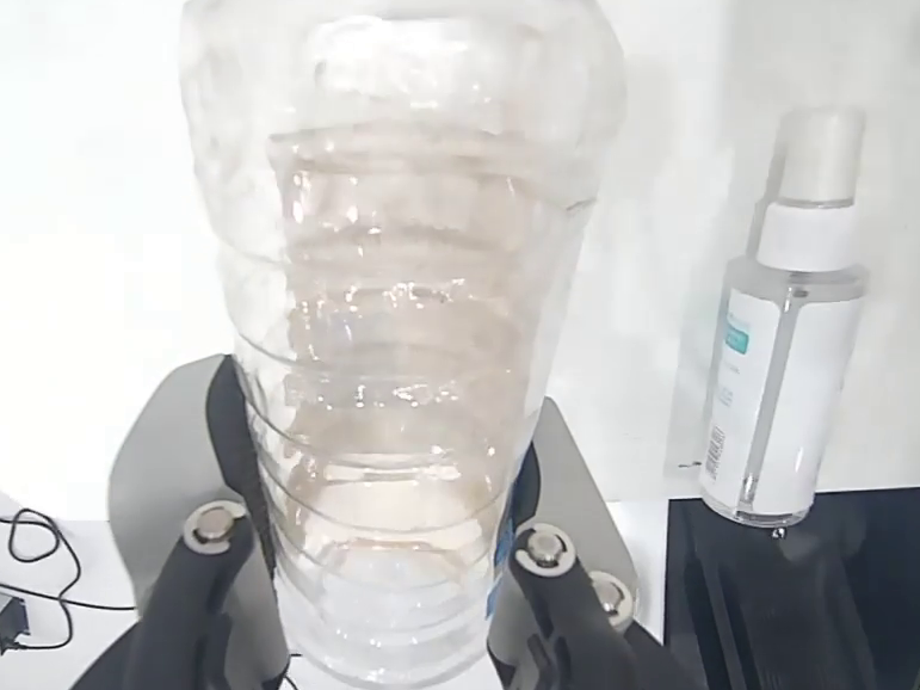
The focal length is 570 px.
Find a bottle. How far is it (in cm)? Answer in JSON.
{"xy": [795, 294], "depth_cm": 17.3}
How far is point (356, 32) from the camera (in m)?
0.062
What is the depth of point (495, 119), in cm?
6.7
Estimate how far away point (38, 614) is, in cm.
124.3
